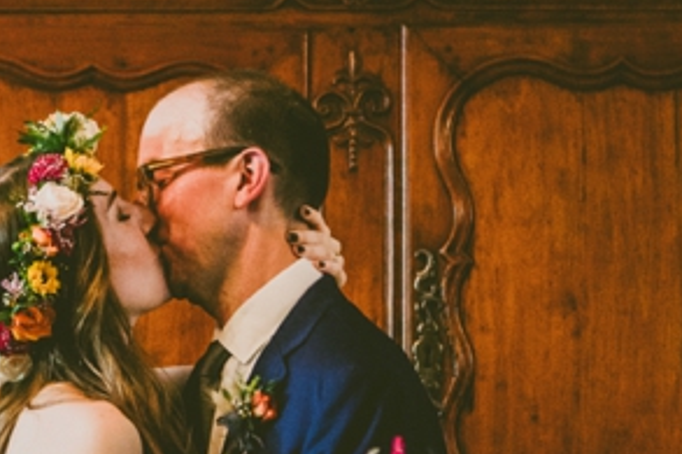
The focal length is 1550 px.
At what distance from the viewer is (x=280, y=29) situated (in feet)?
10.3

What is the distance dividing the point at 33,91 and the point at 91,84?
119mm

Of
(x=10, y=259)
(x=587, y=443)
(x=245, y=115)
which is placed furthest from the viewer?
(x=587, y=443)

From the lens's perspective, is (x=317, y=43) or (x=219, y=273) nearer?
(x=219, y=273)

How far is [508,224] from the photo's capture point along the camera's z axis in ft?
10.2

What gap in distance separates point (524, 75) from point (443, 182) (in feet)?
0.90

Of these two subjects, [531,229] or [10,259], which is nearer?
[10,259]

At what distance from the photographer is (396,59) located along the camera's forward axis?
314 cm

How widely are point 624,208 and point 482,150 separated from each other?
30cm

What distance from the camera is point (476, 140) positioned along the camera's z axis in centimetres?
313

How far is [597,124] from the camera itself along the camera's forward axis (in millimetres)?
3140

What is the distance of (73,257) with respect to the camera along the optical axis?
2.08m

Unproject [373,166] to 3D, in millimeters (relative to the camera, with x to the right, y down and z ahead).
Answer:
(64, -120, 3116)

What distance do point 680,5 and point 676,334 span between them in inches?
25.9

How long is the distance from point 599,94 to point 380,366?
1.17m

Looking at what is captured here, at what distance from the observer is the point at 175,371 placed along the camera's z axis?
105 inches

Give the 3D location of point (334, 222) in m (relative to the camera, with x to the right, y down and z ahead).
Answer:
(-0.01, -0.01, 3.10)

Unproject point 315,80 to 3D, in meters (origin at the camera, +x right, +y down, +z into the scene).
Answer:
(-0.05, -0.29, 3.13)

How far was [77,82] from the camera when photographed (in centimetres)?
310

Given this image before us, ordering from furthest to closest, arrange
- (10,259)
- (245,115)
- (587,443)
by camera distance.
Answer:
1. (587,443)
2. (245,115)
3. (10,259)

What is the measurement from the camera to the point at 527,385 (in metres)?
3.06

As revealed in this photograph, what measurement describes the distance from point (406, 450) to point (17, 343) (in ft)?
1.78

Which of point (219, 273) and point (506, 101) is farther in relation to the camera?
point (506, 101)
